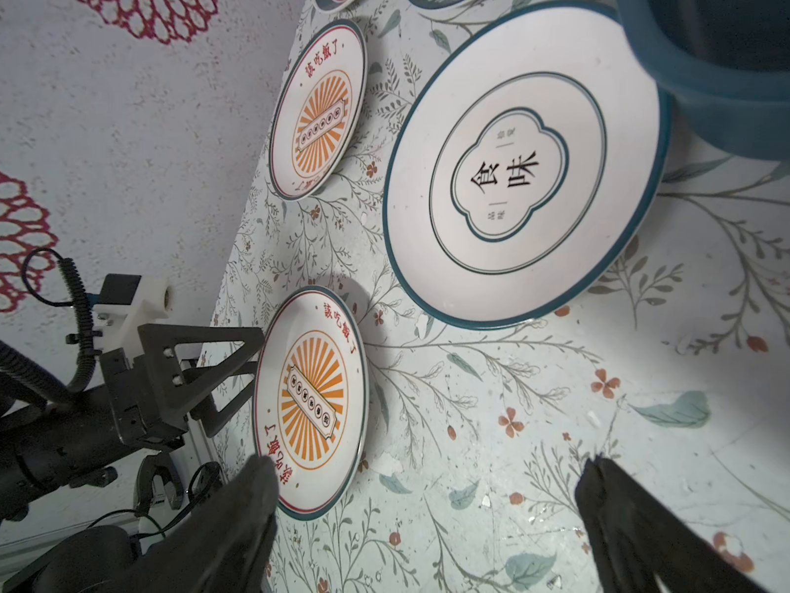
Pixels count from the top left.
required lateral move for the teal-rimmed lettered white plate seen at column 525, row 171 ... right
TCP correction for the dark teal plastic bin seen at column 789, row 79 ... 85 mm right, then 94 mm up
gripper advance to level with the dark teal plastic bin ... 28 mm
